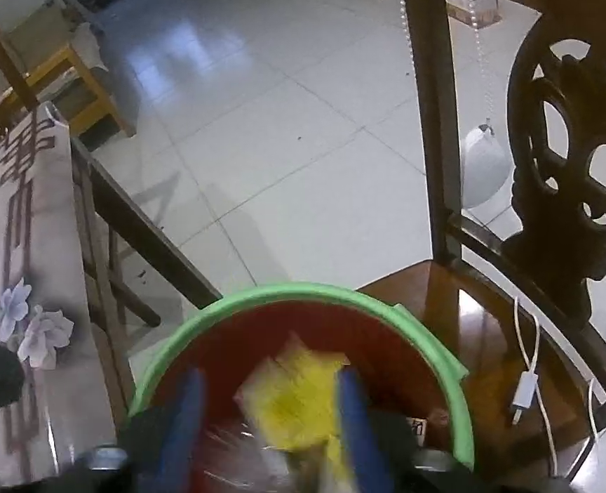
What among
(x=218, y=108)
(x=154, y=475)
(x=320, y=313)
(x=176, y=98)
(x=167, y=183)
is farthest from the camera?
(x=176, y=98)

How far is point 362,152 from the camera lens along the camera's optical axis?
1378mm

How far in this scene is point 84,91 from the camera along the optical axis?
6.171 ft

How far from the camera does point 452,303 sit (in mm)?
554

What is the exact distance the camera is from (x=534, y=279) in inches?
17.07

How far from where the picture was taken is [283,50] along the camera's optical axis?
6.595ft

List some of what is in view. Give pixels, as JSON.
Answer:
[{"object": "yellow carton", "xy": [294, 404]}, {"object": "white cable", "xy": [526, 383]}]

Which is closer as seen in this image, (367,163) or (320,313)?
(320,313)

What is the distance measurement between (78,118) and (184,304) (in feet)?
4.296

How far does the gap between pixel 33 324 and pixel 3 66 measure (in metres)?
1.025

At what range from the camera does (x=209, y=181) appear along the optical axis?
1.557m

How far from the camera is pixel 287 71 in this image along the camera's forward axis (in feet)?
6.080

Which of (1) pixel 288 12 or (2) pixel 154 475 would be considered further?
(1) pixel 288 12

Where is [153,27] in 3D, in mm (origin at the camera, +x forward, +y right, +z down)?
(3110, -1200, -1848)

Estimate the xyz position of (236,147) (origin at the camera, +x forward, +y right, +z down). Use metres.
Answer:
(1.630, -0.252, -0.386)

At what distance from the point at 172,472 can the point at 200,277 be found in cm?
96.8

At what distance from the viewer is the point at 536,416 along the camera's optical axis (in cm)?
42.2

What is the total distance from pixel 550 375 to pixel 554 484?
46.2 cm
